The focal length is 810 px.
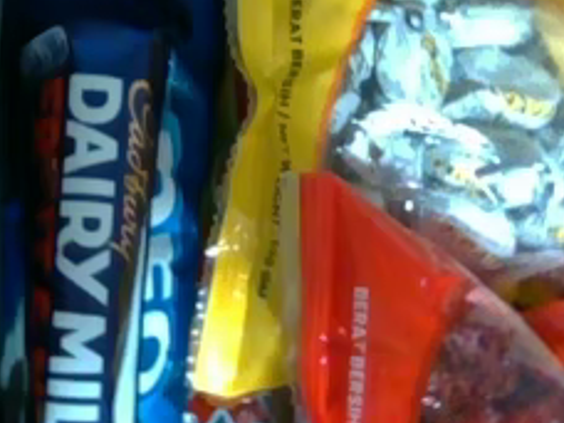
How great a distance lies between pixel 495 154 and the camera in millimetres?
178

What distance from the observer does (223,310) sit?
0.159m

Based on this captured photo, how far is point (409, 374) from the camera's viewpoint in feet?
0.470

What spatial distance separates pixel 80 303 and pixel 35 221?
0.053 ft

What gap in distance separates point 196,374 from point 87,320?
3.2 centimetres

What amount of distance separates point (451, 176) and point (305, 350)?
0.167 feet

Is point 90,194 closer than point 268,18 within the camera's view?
Yes

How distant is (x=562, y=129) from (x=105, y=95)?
3.88 inches

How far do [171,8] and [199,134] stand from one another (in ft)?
0.085

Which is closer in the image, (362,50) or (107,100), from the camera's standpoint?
(107,100)

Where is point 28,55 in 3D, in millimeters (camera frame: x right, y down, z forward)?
(-46, -28, 139)

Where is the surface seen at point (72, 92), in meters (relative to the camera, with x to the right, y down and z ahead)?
(-0.037, -0.021, 0.137)

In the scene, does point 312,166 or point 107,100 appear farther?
point 312,166

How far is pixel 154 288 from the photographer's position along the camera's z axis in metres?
0.144

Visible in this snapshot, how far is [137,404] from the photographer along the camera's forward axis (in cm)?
13.7

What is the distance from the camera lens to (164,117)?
0.148m

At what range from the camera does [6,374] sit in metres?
0.131

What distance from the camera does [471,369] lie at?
0.148 meters

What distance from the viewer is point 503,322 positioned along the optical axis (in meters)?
0.151

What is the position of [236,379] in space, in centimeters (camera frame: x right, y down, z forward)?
(-1.0, 3.3, 15.9)

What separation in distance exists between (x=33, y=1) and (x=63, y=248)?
48mm
